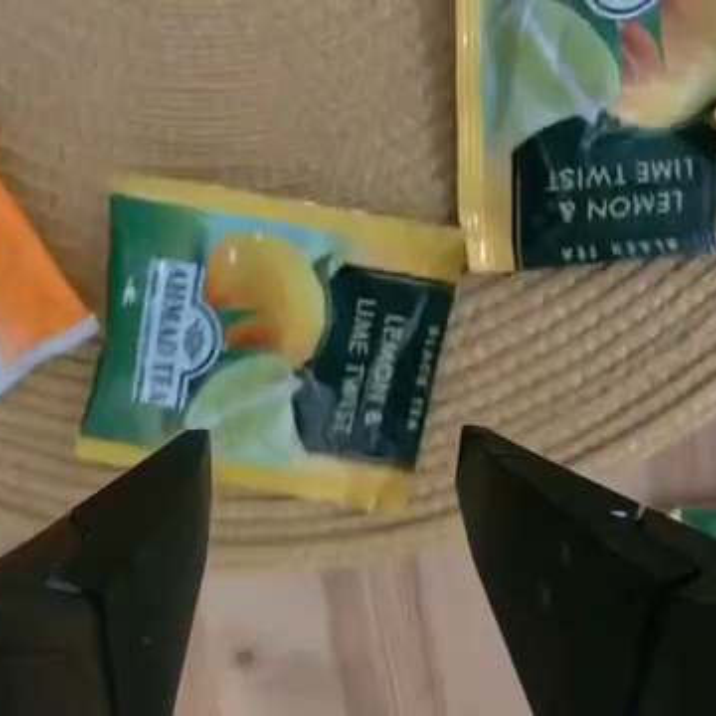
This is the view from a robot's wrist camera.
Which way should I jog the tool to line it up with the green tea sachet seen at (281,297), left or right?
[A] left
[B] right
A
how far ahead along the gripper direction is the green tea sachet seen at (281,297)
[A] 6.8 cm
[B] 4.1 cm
B
